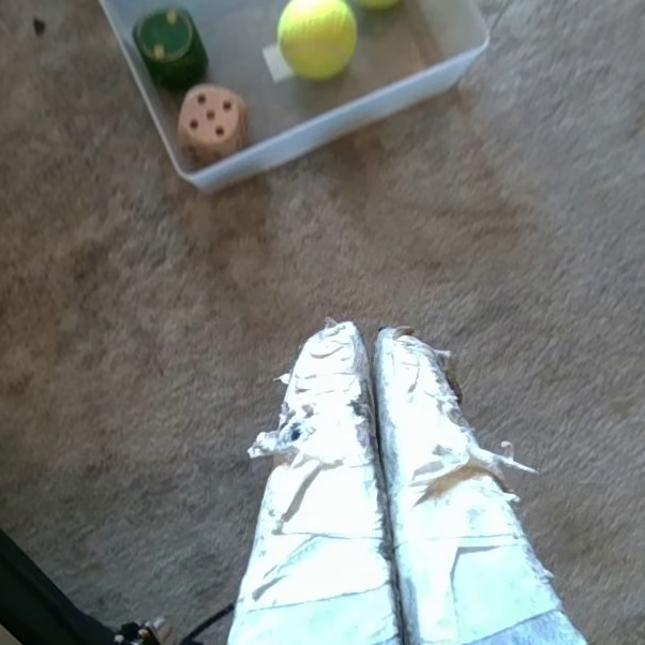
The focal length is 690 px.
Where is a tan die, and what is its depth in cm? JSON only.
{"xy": [211, 121], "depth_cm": 55.4}
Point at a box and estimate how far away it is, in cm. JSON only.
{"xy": [372, 101], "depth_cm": 54.7}
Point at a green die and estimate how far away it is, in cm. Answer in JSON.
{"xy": [169, 48], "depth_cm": 55.3}
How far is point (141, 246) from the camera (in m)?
0.604
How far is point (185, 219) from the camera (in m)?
0.604
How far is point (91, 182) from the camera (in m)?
0.606
